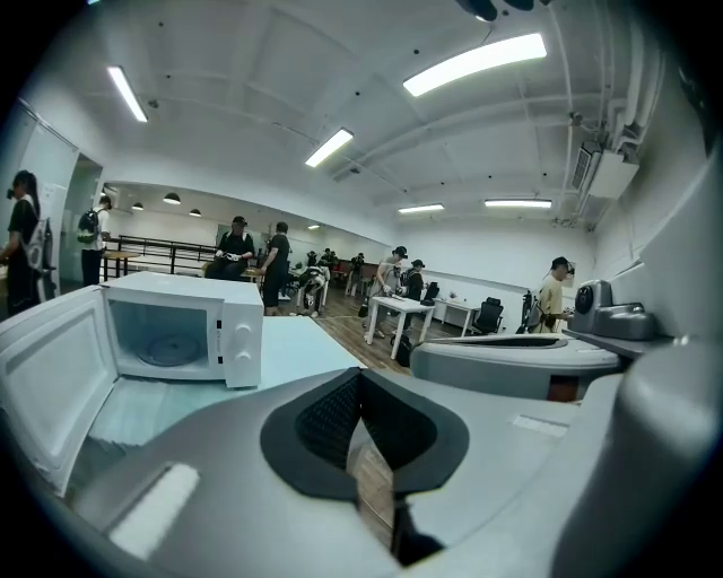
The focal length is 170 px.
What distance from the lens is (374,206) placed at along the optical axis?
506.2cm

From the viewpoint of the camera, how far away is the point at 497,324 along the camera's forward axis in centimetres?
312.8

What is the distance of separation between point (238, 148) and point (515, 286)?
6933 millimetres

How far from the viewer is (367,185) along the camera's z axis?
432.2 centimetres

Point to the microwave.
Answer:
(182, 333)

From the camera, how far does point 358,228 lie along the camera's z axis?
4868 mm

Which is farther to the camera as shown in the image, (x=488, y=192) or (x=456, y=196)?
(x=456, y=196)

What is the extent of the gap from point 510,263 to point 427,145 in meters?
3.296

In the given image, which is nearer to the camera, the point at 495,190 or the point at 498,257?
the point at 495,190

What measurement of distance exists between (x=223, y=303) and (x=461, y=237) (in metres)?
5.214

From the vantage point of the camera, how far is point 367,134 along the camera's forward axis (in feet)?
8.109

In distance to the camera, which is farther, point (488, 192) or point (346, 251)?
point (346, 251)

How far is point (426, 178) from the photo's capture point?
333.9 centimetres

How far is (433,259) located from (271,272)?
14.326 feet

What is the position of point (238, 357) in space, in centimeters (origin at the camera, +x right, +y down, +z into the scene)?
(-29.7, 17.6, 34.3)

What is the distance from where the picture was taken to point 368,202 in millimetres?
4916

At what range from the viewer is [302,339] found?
2.568 feet

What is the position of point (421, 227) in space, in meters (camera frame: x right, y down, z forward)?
(1.949, -1.860, 5.172)
